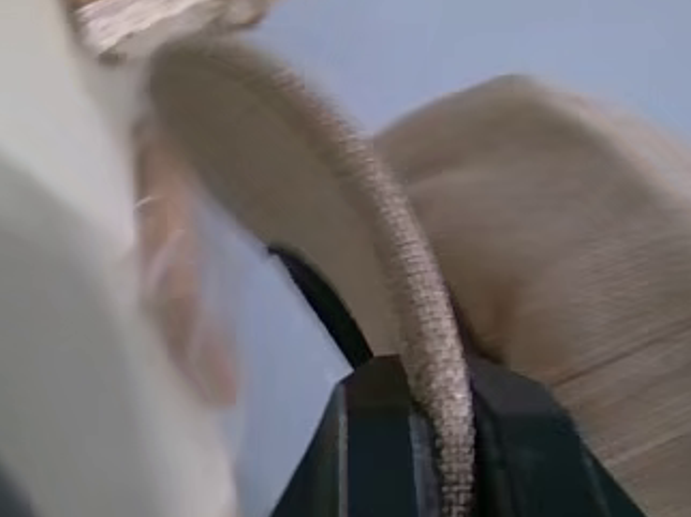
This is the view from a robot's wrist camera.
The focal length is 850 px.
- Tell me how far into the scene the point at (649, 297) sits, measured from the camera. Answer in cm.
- 12.0 cm
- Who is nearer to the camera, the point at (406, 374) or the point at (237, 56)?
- The point at (406, 374)
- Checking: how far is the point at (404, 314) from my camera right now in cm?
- 8.2 cm
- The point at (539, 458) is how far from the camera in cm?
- 6.8 cm
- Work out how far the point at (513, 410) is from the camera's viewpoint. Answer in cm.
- 7.3 cm
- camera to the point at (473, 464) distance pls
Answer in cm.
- 7.3 cm
